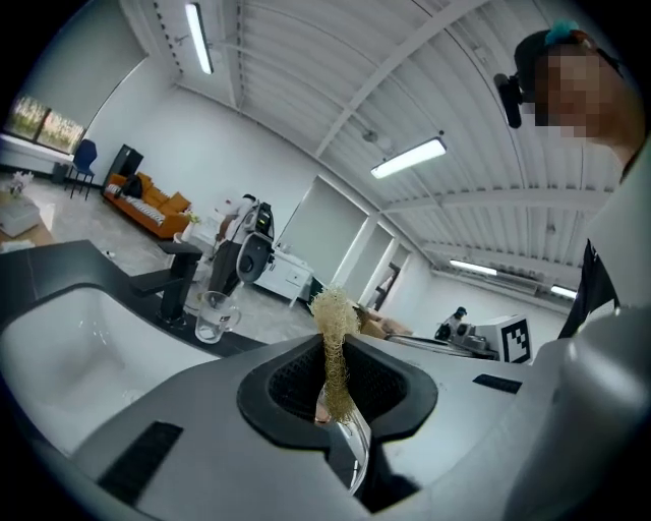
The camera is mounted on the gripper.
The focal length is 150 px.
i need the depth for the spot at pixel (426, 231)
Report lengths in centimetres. approx. 344 centimetres
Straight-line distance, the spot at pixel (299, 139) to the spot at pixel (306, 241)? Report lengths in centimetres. approx. 204 centimetres
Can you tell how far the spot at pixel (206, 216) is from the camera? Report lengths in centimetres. approx. 203 centimetres
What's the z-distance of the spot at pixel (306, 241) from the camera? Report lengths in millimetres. approx. 3188 millimetres
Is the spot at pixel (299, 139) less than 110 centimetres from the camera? no
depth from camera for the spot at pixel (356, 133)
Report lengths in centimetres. approx. 190 centimetres
